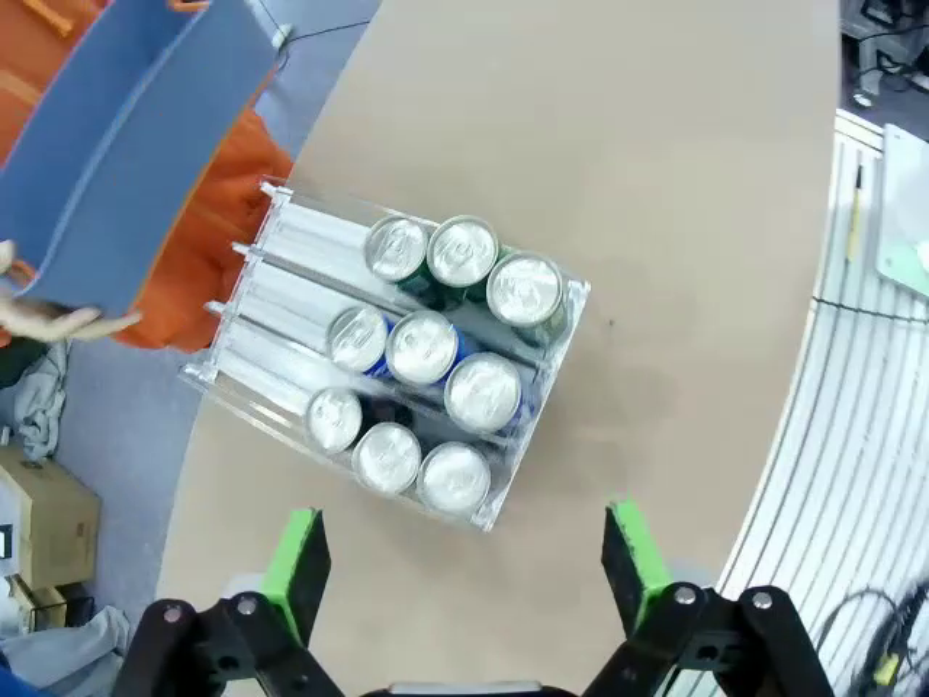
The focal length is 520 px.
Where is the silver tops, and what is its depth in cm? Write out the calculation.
Location: (424, 350)
Edge pixels: (386, 348), (456, 348)
Size in pixels = 456 − 386 = 70 px
Physical size ≈ 5.1 cm
Distance from the camera = focal length × physical size / size in pixels = 520 × 5.1 / 70 = 37.9 cm
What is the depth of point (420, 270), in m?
0.380
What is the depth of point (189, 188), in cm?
34.4
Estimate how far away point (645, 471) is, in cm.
45.3
